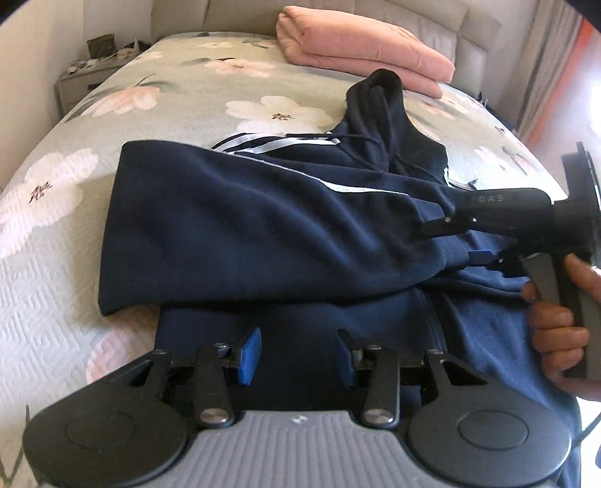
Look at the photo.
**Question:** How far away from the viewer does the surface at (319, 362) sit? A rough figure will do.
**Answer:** 19 cm or so.

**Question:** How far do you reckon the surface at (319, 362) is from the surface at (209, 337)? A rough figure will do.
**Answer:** Approximately 8 cm.

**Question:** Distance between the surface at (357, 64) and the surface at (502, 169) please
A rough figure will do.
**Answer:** I'd say 57 cm.

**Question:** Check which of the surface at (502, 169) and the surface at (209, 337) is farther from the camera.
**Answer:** The surface at (502, 169) is further.

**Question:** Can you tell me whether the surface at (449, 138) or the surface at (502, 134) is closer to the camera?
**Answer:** I'd say the surface at (449, 138).

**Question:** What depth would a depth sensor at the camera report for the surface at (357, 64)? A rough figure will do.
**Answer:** About 75 cm.

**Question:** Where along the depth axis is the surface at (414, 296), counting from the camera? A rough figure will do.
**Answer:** 26 cm.

